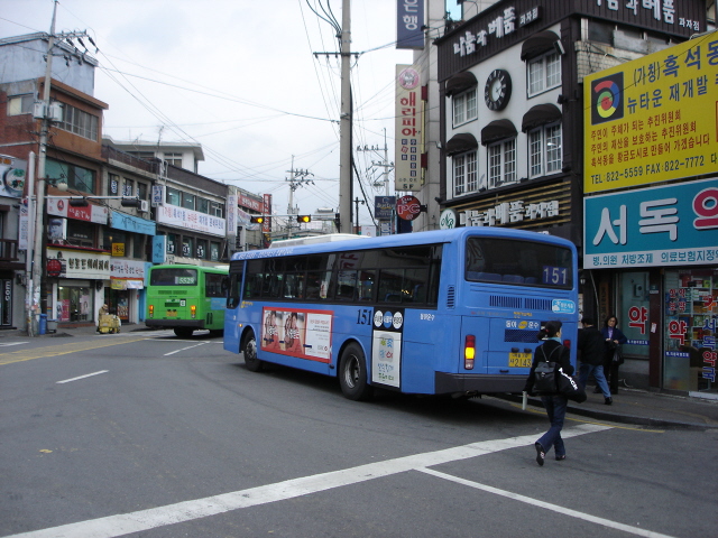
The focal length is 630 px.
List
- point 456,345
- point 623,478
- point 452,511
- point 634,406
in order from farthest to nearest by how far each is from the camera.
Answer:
1. point 634,406
2. point 456,345
3. point 623,478
4. point 452,511

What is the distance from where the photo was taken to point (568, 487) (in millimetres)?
6262

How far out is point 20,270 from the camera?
102 feet

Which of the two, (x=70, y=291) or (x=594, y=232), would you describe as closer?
(x=594, y=232)

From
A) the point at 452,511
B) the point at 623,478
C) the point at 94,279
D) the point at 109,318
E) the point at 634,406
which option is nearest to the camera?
the point at 452,511

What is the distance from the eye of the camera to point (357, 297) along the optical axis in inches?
460

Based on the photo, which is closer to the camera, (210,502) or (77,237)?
(210,502)

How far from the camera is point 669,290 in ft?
42.7

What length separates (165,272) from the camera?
26438 millimetres

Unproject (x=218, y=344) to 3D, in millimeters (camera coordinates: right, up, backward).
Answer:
(-5388, -2898, -23969)

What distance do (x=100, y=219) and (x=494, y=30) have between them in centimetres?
2622

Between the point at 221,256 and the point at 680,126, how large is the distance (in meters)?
44.5

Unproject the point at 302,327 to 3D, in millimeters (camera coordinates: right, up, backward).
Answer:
(-1218, -1266, -13461)

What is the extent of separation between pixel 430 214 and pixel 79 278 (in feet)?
68.4

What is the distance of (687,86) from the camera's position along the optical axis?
12.8 m

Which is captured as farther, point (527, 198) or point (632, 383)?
point (527, 198)

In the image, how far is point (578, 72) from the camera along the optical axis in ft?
52.5

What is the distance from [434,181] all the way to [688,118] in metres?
15.4

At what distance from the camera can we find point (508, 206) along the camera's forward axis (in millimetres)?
18250

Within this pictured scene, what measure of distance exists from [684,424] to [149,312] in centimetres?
2162

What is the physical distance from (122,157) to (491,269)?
116 feet

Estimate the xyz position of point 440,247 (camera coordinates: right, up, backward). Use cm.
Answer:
(127, 34, -980)

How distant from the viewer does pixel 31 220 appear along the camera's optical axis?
28.0 metres
